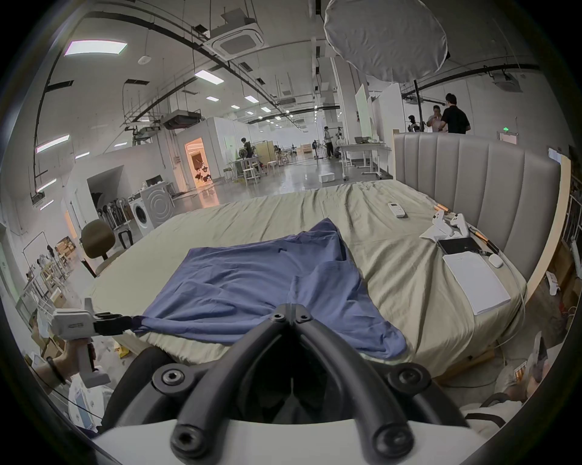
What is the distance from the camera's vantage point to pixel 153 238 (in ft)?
3.146

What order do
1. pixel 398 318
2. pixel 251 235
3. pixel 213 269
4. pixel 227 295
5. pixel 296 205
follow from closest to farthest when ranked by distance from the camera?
1. pixel 398 318
2. pixel 227 295
3. pixel 213 269
4. pixel 251 235
5. pixel 296 205

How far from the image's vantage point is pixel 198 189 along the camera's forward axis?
6.458 metres

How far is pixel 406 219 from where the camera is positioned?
58.5cm

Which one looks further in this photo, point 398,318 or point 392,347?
point 398,318

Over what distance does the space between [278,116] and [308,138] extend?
1.616 metres

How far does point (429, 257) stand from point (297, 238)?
0.407 metres

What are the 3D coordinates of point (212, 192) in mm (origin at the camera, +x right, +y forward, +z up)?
(-2511, 5021, 1276)

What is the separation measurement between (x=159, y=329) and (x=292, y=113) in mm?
7979

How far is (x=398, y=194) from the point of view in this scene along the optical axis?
32.43 inches

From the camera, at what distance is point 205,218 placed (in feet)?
3.481

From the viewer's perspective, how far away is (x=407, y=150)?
826mm

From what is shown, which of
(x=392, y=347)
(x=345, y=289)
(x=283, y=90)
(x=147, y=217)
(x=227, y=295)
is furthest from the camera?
(x=283, y=90)

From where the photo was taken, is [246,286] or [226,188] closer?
[246,286]

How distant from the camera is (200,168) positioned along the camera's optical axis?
6.700 metres

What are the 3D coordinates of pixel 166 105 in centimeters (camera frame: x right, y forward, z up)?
(-543.1, 476.8, 556.2)

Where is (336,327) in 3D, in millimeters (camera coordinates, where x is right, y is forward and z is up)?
(82, 274, -171)

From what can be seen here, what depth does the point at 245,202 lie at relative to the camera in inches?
46.53

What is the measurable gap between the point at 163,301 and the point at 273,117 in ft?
25.821

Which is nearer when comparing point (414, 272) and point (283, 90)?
point (414, 272)

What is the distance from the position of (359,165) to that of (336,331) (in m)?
5.190

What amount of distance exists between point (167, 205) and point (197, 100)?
6348mm

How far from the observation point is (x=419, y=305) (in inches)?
10.57
